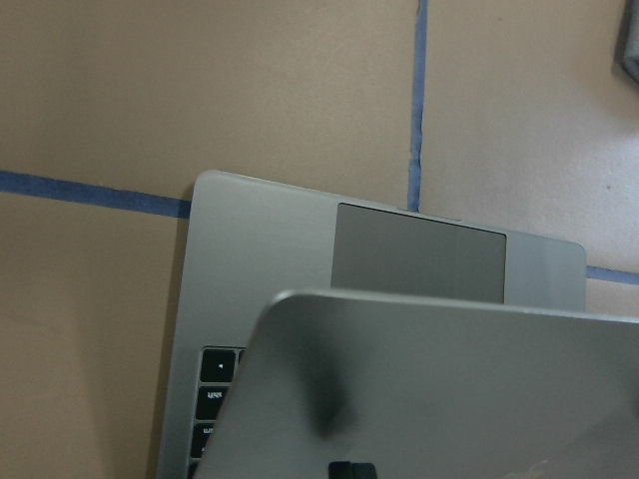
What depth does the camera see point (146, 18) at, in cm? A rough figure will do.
25
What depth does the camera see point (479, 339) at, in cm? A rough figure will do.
16
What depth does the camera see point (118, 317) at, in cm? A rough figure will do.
23
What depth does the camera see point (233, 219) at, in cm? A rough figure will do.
25
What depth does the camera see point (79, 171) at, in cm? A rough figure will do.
23
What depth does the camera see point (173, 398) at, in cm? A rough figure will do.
23
